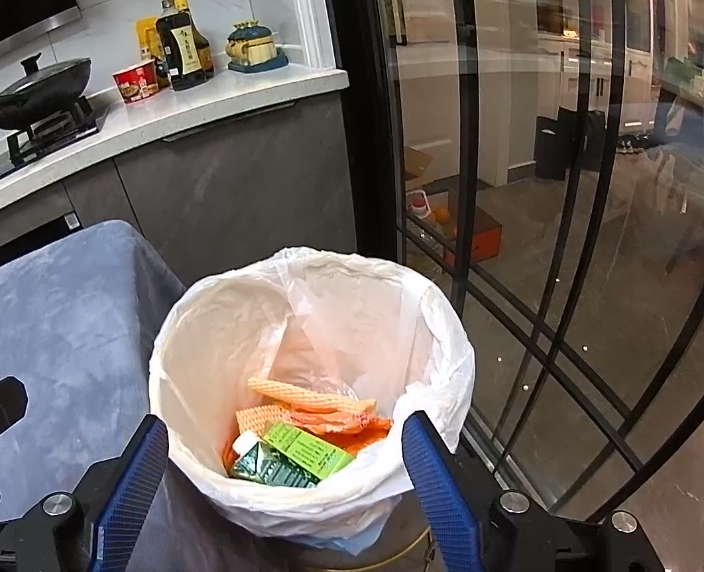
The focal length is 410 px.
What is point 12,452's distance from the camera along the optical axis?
0.22 meters

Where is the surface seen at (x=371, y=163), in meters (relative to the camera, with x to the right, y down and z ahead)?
(0.052, -0.287, 0.940)

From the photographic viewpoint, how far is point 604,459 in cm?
55.3

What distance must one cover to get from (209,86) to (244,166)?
271mm

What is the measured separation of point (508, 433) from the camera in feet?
2.69

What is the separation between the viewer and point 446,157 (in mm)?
731

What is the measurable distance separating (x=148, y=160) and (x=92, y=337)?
21.16 inches

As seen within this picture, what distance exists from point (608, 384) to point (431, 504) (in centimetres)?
59.3

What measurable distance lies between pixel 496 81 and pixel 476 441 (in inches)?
32.11

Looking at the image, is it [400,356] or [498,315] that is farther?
[498,315]

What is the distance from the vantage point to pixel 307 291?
0.41 metres

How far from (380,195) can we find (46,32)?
110.8cm

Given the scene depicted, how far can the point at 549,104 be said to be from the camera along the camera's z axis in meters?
0.47

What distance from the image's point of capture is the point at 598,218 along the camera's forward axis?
0.47 meters

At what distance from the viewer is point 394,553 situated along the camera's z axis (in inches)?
17.12

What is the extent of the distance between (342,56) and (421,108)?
0.26 metres

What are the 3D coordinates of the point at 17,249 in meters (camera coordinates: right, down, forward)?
(-0.708, -0.096, 0.669)

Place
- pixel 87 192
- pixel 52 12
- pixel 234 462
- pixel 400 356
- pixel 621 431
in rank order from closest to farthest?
1. pixel 234 462
2. pixel 400 356
3. pixel 621 431
4. pixel 87 192
5. pixel 52 12

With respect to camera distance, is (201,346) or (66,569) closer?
(66,569)

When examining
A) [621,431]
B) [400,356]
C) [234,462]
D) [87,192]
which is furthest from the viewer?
[87,192]

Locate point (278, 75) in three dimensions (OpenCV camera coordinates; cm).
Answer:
(-15.6, -50.8, 88.5)

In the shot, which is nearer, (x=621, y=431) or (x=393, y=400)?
(x=393, y=400)

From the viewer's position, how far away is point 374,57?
2.467ft
